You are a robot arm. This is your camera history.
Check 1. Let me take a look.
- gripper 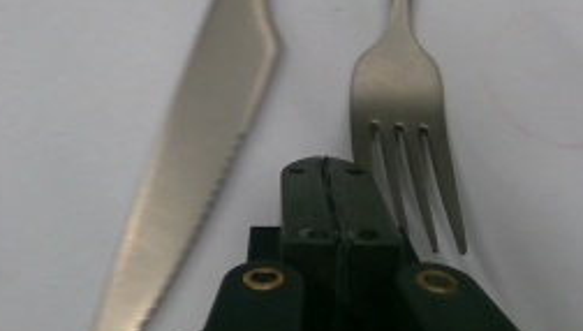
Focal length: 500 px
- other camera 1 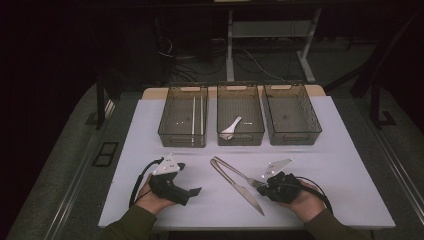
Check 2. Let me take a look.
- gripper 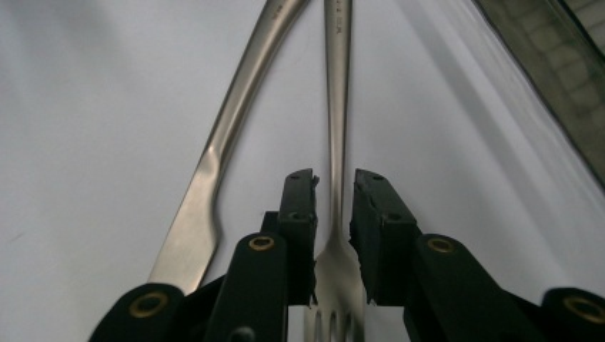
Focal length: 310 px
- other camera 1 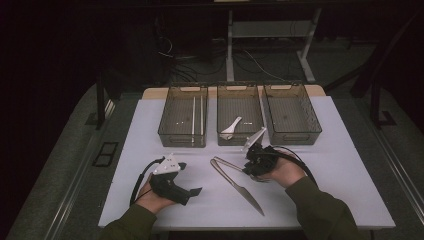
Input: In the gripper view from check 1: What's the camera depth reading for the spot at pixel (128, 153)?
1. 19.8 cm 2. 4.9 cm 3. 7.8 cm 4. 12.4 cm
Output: 4. 12.4 cm
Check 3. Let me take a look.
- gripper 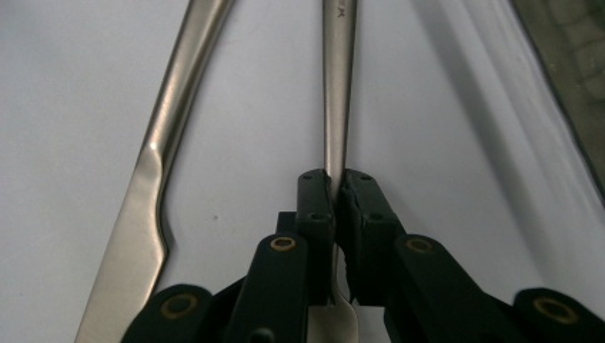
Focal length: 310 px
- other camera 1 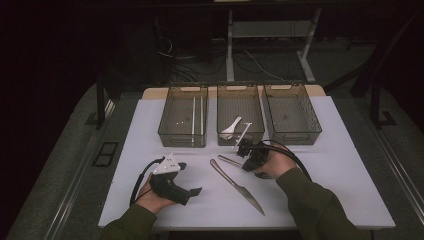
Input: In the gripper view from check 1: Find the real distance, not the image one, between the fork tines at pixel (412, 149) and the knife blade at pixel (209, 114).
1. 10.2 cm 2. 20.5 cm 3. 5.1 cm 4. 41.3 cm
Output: 3. 5.1 cm
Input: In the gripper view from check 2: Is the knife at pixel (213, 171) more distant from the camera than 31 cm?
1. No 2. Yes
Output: 1. No
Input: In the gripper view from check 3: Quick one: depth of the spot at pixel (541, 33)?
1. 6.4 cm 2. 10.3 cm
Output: 2. 10.3 cm
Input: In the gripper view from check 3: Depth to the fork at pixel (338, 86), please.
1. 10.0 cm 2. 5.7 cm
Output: 1. 10.0 cm
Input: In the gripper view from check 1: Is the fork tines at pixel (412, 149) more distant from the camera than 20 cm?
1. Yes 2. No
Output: 2. No
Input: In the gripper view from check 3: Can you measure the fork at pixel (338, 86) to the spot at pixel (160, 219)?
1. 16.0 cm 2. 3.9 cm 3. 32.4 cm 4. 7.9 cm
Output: 4. 7.9 cm
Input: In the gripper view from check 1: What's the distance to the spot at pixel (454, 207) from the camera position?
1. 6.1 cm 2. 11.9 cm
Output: 2. 11.9 cm
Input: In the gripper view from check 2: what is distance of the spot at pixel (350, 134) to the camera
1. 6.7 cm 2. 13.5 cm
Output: 2. 13.5 cm
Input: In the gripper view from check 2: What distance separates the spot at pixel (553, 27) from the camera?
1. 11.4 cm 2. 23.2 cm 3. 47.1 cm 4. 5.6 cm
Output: 1. 11.4 cm
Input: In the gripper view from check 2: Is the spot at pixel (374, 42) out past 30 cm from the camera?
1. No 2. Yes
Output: 1. No
